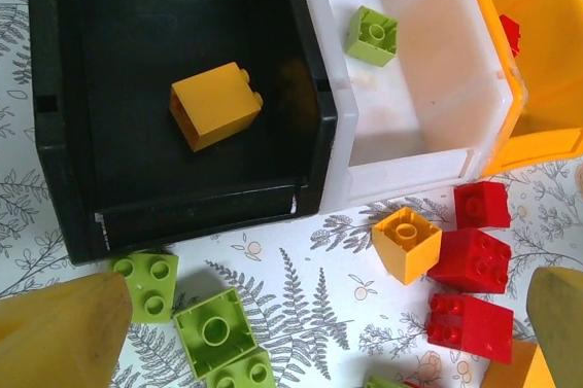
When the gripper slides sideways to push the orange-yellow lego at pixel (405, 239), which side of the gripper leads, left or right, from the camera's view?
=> right
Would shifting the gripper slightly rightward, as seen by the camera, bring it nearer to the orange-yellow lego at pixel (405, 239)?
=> yes
